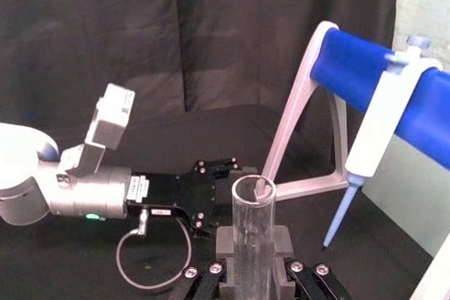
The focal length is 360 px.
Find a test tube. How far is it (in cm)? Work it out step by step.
Location: (253, 190)
Endpoints: (233, 242), (273, 242)
Apparent span = 273 - 233 = 40 px
True span ≈ 1.6 cm
Distance from the camera = focal length · true span / apparent span = 360 · 1.6 / 40 = 14.4 cm
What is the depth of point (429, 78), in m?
0.319
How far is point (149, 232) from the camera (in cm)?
49.8
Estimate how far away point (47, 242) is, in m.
0.479
